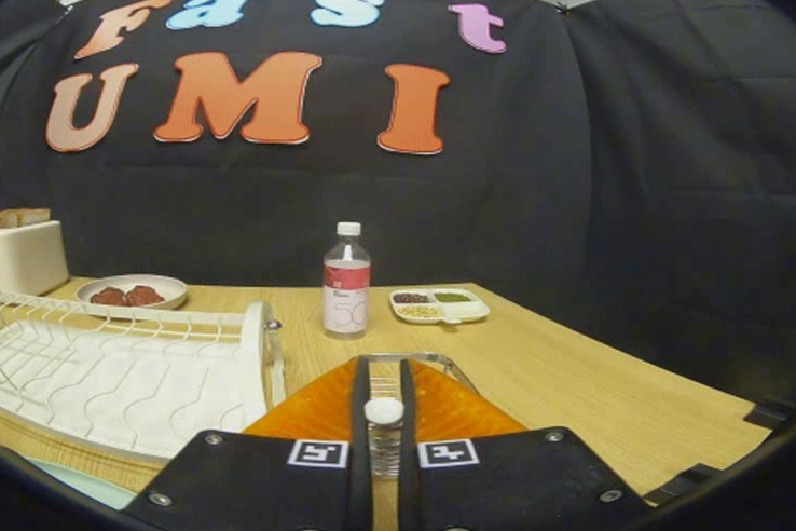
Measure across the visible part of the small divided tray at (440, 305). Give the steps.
Real size ≈ 16.7 cm
Opposite edges: (390, 306), (488, 306)
Apparent size = 488 - 390 = 98 px
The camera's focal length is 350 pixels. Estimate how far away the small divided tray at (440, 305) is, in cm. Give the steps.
Distance from the camera = focal length * real size / apparent size = 350 * 16.7 / 98 = 59.6 cm
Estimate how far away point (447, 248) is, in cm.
78.2
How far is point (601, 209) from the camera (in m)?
0.786
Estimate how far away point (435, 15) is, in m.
0.704
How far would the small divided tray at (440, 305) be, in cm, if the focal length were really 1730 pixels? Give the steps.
Distance from the camera = focal length * real size / apparent size = 1730 * 16.7 / 98 = 294.8 cm
